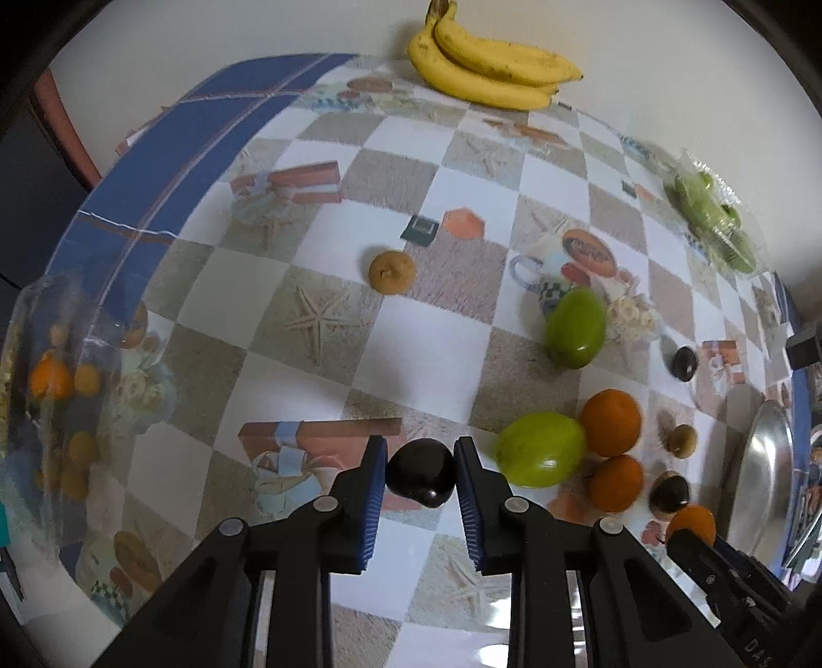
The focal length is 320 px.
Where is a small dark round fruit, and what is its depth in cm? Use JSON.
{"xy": [421, 471], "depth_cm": 11.0}
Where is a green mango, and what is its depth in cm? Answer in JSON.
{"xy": [575, 337], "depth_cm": 15.8}
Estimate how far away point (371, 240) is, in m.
0.196
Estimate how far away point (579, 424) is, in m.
0.151
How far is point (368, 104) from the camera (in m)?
0.240
